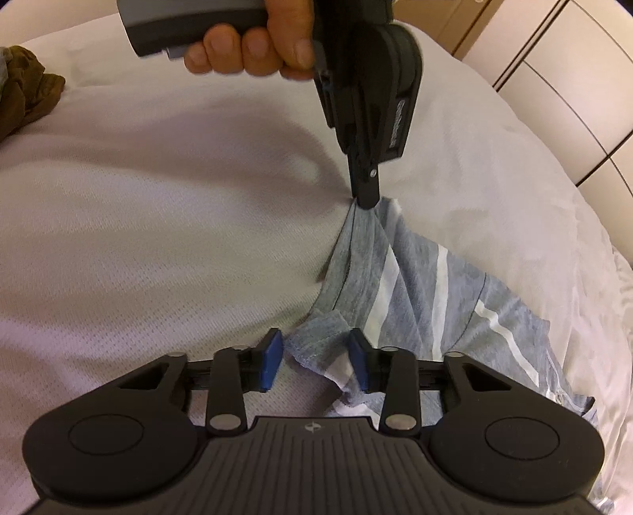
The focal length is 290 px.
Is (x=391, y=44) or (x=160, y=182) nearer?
(x=391, y=44)

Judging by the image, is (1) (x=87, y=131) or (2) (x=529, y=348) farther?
(2) (x=529, y=348)

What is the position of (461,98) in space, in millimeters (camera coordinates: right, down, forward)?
(261, -301, 403)

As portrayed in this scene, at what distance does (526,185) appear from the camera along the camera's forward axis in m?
0.368

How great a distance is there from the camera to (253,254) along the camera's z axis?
16.8 cm

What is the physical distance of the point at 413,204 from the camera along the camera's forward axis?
0.782 feet

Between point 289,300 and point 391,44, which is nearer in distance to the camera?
point 391,44

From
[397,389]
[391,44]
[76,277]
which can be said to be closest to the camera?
[397,389]

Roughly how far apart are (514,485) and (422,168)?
0.278 metres

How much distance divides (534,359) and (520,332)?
0.038 meters

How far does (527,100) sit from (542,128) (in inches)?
7.14

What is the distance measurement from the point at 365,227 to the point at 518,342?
0.608 feet

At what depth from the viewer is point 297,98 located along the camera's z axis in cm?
24.0

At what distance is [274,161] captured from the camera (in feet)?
0.660

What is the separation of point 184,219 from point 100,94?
0.580 ft

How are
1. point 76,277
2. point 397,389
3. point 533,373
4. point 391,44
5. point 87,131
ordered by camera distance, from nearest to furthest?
point 397,389
point 391,44
point 76,277
point 87,131
point 533,373

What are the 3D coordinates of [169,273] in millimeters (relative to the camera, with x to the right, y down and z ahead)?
(-76, 2, 146)

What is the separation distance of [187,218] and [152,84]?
161 mm

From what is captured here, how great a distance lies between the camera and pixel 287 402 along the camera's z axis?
0.139 meters

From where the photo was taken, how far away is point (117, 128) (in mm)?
171

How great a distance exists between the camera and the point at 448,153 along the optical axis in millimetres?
297

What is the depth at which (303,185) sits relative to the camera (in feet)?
0.661

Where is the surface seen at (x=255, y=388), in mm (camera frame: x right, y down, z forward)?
(-20, 42, 99)
